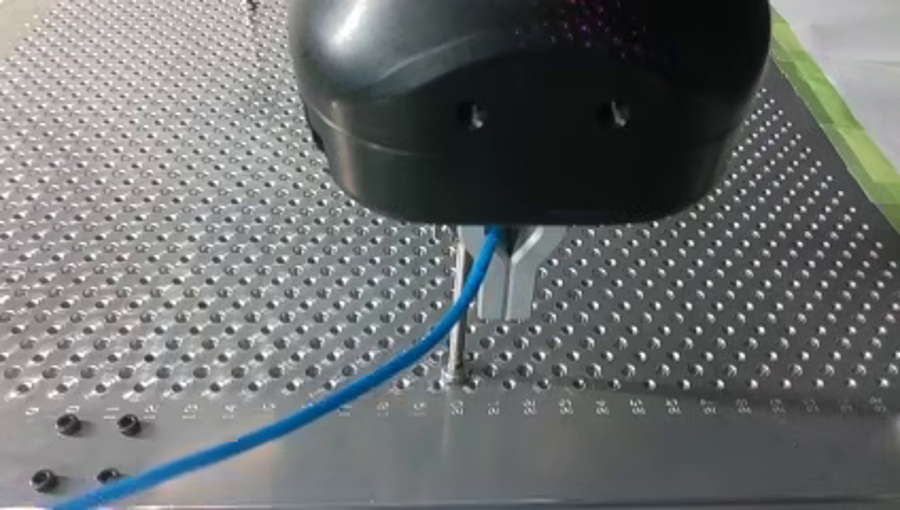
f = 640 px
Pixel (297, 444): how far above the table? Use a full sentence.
Relative to the table, the height of pixel (297, 444) is 0.000 meters.
